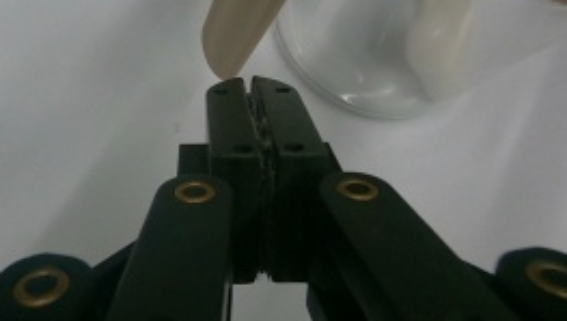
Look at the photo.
Question: The point at (326, 194) — depth?
Answer: 7.7 centimeters.

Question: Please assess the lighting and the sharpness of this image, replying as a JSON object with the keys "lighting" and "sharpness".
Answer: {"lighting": "dim and soft", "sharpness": "slightly soft"}

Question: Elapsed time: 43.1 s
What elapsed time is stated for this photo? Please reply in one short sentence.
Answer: The stated elapsed time is 43.1 seconds.

Question: Checking: how far is the point at (406, 29) from my camera right now?
Answer: 18.2 centimeters.

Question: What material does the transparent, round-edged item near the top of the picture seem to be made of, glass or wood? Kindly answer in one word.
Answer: Glass

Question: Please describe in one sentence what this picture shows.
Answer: A black two-fingered gripper with closed jaws points toward a tan, rounded-tipped object and part of a clear, round-edged item on a pale surface.

Question: Tell me the distance from the viewpoint to the point at (348, 166).
Answer: 16.2 centimeters.

